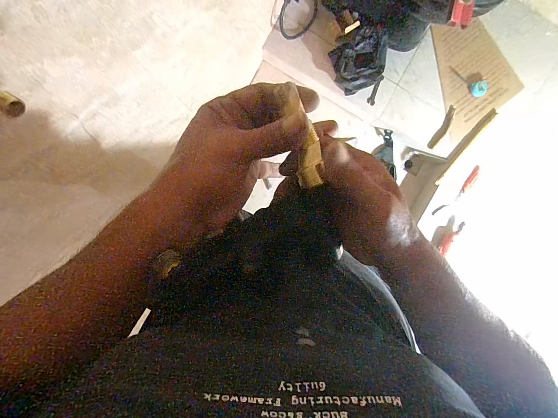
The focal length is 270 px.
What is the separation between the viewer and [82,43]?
0.374 metres

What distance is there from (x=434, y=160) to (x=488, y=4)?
1.938 ft

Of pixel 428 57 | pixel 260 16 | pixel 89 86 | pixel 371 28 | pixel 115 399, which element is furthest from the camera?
pixel 428 57

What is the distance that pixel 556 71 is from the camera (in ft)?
4.096

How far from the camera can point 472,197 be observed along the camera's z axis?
4.049 ft

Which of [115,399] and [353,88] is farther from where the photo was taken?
[353,88]

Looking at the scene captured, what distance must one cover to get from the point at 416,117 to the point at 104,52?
126.6cm

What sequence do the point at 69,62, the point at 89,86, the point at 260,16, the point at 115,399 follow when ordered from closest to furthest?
the point at 115,399 < the point at 69,62 < the point at 89,86 < the point at 260,16

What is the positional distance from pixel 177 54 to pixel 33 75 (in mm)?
333

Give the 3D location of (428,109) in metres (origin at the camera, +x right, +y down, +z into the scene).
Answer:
(0.685, -0.457, 1.257)

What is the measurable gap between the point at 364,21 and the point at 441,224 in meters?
0.946

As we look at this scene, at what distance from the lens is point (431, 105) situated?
1.265 metres

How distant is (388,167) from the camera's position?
1301mm

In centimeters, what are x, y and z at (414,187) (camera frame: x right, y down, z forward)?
(69.5, -11.2, 140.7)

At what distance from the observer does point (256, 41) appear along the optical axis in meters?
1.056

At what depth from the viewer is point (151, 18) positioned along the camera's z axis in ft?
1.565

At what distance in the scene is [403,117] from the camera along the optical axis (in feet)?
4.281

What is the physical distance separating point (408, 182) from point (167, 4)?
1295mm

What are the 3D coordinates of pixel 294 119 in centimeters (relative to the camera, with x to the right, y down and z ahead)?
(1.2, -6.5, 20.0)

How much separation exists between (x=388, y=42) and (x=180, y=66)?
36.36 inches

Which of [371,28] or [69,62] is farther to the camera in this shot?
[371,28]

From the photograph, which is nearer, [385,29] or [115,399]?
[115,399]

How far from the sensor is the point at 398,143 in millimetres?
1379
